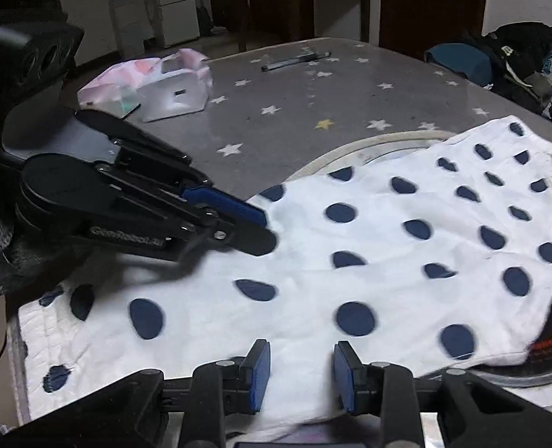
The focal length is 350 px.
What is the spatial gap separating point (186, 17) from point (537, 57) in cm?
388.1

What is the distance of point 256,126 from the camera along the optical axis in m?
0.374

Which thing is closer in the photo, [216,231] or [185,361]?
[185,361]

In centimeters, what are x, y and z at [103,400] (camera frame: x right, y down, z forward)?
(-4.3, 4.1, 6.7)

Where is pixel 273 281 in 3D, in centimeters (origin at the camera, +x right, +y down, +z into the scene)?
(-0.1, 3.3, 19.3)

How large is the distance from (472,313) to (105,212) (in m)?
0.191

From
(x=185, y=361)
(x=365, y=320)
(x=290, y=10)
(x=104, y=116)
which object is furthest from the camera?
(x=290, y=10)

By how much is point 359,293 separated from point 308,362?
5.9 cm

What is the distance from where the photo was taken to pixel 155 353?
14.2 cm

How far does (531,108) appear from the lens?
1.111 m

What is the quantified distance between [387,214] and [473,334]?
107 mm

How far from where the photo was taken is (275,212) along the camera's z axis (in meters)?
0.241

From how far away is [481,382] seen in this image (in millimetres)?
69

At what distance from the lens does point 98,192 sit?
13.6 centimetres

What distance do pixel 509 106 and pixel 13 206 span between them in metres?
0.599

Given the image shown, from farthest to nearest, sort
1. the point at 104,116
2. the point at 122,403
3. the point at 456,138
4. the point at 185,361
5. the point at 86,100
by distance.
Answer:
the point at 86,100 → the point at 456,138 → the point at 104,116 → the point at 185,361 → the point at 122,403

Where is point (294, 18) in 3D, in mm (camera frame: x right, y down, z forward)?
(100, -1449, 2094)

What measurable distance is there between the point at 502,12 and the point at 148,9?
3.977 metres

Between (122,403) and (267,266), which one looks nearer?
(122,403)

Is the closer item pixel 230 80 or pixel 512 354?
pixel 512 354

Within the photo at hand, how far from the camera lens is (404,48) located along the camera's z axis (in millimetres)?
2308

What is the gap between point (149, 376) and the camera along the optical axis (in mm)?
80

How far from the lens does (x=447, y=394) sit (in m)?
0.069
